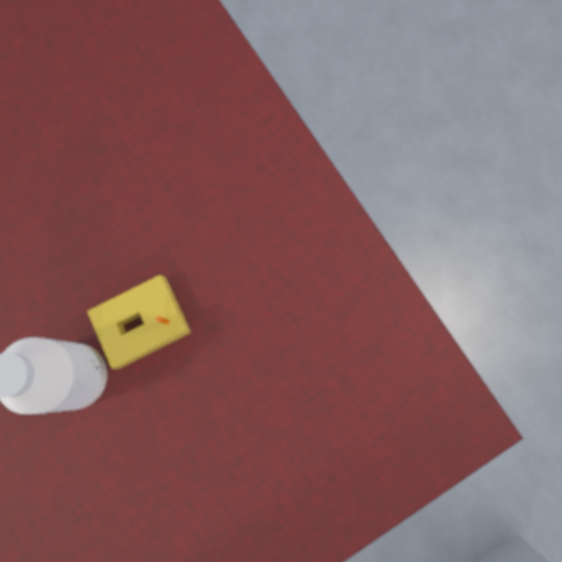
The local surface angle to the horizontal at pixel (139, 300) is 0 deg.
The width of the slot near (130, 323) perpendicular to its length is 1.2 centimeters.
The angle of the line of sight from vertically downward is 9 deg.
